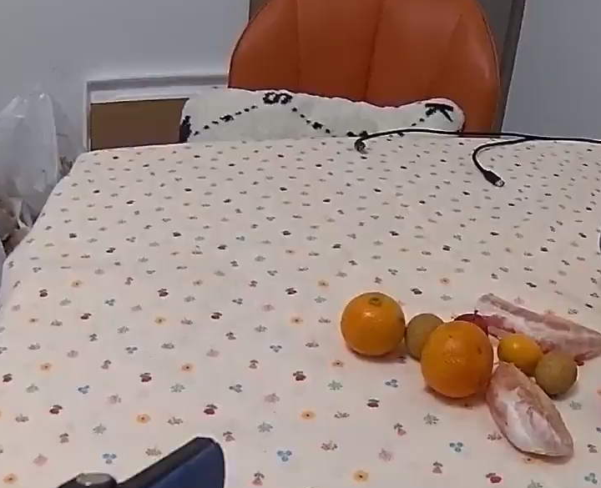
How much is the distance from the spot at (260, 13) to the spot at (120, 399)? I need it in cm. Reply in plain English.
Straight-line distance, the spot at (260, 13) to the spot at (120, 399): 90.5 centimeters.
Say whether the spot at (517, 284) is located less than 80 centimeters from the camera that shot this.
Yes
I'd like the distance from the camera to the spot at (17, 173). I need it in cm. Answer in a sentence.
Measured from the camera, the spot at (17, 173) is 158.6 centimeters away.
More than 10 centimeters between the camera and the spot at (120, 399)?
Yes
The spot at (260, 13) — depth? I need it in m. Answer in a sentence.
The spot at (260, 13) lies at roughly 1.084 meters from the camera.
